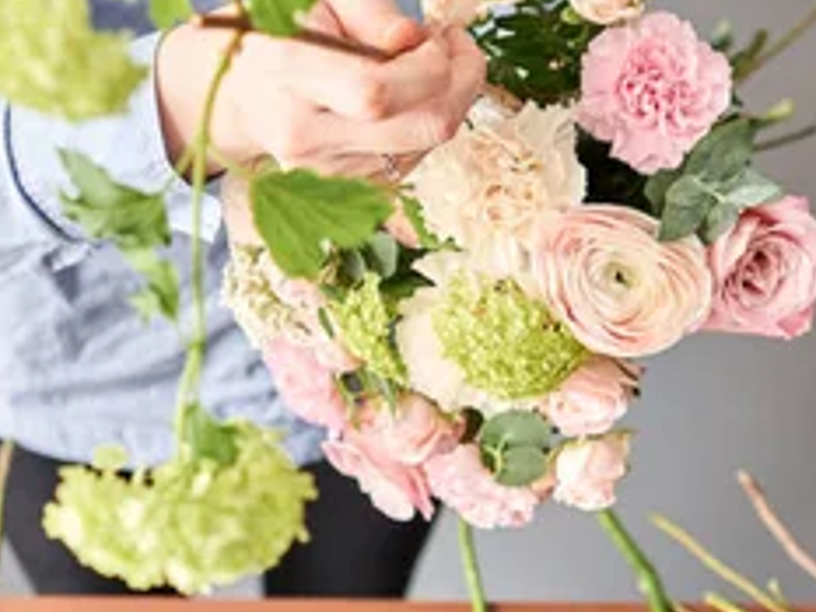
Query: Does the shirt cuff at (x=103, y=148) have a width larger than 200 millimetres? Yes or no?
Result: No.
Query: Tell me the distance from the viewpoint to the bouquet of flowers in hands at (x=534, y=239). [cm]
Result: 80.0 centimetres.
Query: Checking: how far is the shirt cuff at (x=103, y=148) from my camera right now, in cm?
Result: 87.1 centimetres.
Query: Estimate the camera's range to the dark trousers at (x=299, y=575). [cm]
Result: 144.0 centimetres.
